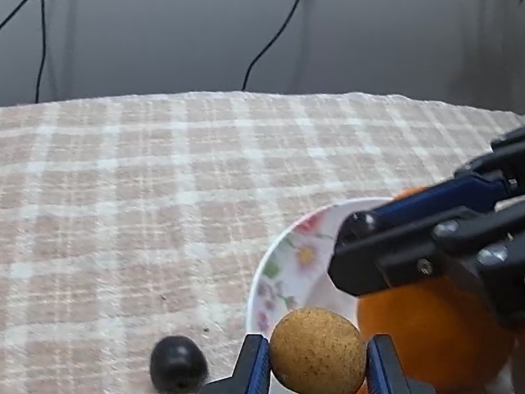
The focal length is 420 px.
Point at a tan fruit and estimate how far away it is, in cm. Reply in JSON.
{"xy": [319, 353], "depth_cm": 11.1}
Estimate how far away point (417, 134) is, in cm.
36.5
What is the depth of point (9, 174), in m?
0.21
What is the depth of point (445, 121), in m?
0.40
